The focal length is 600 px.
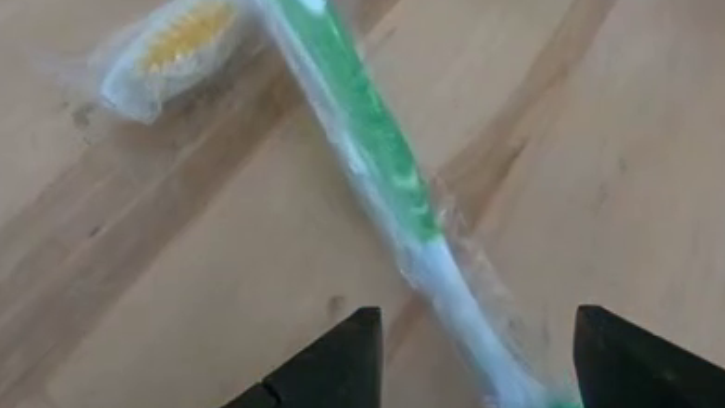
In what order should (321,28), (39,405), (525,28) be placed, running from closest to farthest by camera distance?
(39,405)
(321,28)
(525,28)

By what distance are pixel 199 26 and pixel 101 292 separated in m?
0.056

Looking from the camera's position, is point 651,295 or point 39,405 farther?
point 651,295

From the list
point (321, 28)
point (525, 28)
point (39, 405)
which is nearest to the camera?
point (39, 405)

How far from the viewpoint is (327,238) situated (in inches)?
4.85

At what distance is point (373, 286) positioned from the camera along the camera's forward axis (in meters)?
0.120

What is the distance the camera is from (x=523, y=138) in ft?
0.474

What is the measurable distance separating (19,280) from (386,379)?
0.220ft

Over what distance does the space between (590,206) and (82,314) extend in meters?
0.110

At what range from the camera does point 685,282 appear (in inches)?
5.34

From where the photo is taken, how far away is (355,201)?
5.03 inches

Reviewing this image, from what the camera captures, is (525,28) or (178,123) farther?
(525,28)

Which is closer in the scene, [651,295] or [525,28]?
[651,295]

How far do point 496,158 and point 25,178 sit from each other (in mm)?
97

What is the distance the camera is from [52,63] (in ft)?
0.421

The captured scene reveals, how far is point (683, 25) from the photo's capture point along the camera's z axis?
6.95 inches

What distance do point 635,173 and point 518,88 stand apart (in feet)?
0.121

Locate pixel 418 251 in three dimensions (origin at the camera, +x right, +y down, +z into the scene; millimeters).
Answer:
(11, 10, 120)

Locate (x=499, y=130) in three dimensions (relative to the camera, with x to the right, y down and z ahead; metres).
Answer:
(0.034, -0.018, 0.144)

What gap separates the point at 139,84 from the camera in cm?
12.4

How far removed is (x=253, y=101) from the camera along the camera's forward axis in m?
0.134

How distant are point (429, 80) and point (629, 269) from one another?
0.066m

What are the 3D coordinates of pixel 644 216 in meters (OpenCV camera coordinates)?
(0.070, 0.003, 0.142)
